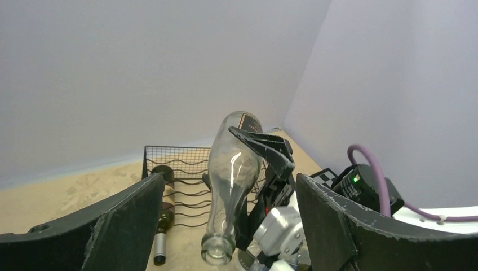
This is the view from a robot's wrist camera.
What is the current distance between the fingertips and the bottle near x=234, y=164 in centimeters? 15.9
